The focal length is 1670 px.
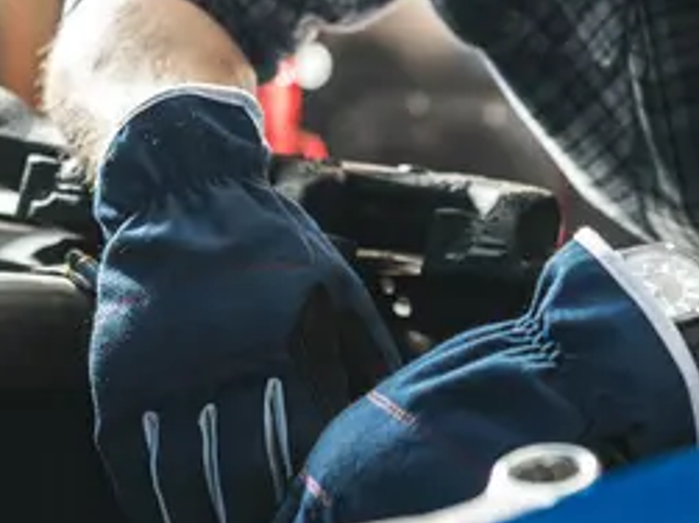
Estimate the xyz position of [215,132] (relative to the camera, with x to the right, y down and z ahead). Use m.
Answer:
(-0.06, -0.06, 0.82)

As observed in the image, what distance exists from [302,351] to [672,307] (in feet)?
0.58

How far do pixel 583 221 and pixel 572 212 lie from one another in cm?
18

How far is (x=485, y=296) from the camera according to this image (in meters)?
0.88

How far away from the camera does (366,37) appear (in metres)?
3.85

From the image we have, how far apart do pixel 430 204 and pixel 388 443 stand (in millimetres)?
325

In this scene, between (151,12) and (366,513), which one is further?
(151,12)

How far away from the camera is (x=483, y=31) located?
1339 mm

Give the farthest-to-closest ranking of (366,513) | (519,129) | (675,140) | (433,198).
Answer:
1. (519,129)
2. (675,140)
3. (433,198)
4. (366,513)

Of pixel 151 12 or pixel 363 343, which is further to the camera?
pixel 151 12

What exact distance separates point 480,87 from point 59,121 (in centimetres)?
258

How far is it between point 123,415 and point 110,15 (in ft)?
2.00

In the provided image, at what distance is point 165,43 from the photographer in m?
1.27

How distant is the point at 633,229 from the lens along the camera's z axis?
1443mm

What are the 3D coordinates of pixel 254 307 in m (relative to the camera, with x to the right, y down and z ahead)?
(-0.04, 0.02, 0.76)

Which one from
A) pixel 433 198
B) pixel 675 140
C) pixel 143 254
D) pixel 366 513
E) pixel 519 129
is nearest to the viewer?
pixel 366 513

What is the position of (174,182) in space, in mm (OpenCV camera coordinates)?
(-84, -38, 814)

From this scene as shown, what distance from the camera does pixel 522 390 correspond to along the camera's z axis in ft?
2.08

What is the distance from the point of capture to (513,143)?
3700 millimetres

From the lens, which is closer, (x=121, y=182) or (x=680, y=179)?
(x=121, y=182)

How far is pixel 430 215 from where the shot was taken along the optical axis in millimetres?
942

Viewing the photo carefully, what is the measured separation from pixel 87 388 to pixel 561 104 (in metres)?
0.61

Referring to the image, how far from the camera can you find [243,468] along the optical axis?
0.73 meters
